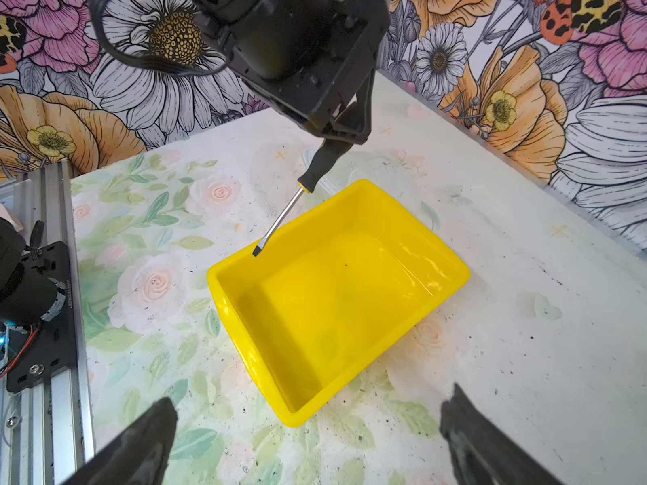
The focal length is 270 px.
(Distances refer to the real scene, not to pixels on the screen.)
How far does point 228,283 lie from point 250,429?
0.493ft

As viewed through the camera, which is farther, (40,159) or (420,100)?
(420,100)

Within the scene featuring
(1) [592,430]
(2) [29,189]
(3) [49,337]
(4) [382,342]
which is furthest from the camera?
(2) [29,189]

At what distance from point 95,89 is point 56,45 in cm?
6.8

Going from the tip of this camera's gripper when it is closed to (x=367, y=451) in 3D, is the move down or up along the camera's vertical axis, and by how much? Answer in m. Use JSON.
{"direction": "down", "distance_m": 0.143}

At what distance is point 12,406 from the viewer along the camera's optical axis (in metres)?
0.28

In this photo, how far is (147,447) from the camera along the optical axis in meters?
0.07

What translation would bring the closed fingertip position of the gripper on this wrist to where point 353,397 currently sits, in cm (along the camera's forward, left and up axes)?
(20.2, -3.9, -10.6)

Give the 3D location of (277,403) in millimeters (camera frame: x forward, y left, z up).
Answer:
(225, 40, -130)

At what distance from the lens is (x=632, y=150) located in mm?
401

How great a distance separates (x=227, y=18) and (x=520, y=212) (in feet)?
1.57

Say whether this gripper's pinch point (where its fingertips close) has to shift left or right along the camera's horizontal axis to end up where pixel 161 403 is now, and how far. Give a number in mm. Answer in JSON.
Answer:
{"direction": "left", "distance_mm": 47}

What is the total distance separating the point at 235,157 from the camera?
0.52 metres

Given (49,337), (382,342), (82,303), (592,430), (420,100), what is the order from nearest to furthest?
1. (382,342)
2. (592,430)
3. (49,337)
4. (82,303)
5. (420,100)

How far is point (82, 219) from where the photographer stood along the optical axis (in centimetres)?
43.3

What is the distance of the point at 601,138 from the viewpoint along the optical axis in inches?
16.71

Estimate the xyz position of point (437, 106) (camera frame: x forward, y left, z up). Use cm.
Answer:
(65.1, -25.9, 29.1)

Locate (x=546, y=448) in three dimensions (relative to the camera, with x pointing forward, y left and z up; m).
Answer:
(0.273, -0.223, -0.193)

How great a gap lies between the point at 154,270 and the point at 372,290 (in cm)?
31.3

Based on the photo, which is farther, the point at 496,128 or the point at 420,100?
the point at 420,100

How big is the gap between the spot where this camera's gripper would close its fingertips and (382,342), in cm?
18.0

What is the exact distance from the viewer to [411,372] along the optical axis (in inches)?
12.21

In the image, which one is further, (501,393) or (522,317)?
(522,317)

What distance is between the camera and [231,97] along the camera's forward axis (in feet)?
2.02

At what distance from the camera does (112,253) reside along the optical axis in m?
0.40

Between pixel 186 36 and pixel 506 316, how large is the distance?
0.67 m

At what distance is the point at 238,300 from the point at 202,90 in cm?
45.9
